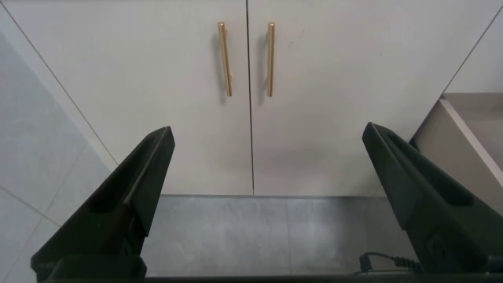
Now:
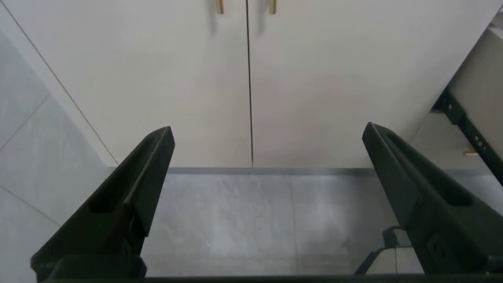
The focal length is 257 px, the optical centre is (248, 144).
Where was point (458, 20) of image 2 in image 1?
[416, 97]
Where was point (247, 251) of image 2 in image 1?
[249, 267]
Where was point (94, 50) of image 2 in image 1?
[126, 113]
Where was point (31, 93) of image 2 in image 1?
[73, 145]
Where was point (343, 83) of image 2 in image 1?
[328, 136]
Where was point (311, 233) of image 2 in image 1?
[304, 251]
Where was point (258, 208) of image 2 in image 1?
[258, 229]
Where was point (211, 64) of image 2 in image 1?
[220, 123]
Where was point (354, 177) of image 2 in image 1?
[342, 201]
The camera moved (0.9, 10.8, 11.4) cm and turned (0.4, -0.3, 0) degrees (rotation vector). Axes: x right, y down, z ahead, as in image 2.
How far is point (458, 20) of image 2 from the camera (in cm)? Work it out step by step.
In image 1: (416, 97)
Lens distortion: too large to triangulate
Estimated depth ≈ 41.4 cm
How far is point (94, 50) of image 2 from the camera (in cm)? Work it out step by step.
In image 1: (126, 113)
Lens distortion: small
With the camera's turn undone = (126, 113) rotated by (-0.4, 0.3, 0) degrees = (128, 115)
Disparity in y = 115 - 50 = 65 px
Pixels from centre = 115 - 144 = -29 px
Depth = (focal length · move down - pixels from centre · move ahead) / disparity = (257 · 10.8 - (-29) · 11.4) / 65 = (2775.6 - (-330.6)) / 65 = 3106.2 / 65 = 47.8 cm
